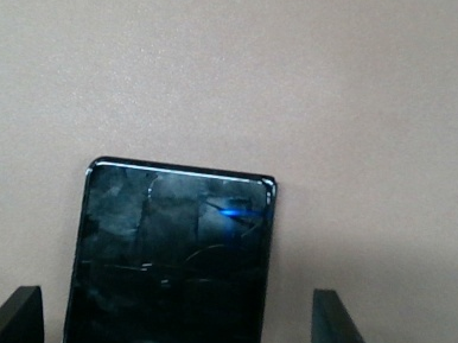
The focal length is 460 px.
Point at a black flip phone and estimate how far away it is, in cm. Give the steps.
Location: (163, 328)
Opposite edges: (71, 285), (262, 308)
Span in pixels = √((262 - 71)² + (308 - 285)²) = 192 px
Actual span ≈ 7.0 cm
Depth = focal length · actual span / span in pixels = 460 · 7.0 / 192 = 16.8 cm
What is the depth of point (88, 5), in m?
0.191
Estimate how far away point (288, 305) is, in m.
0.176
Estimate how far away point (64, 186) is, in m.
0.184
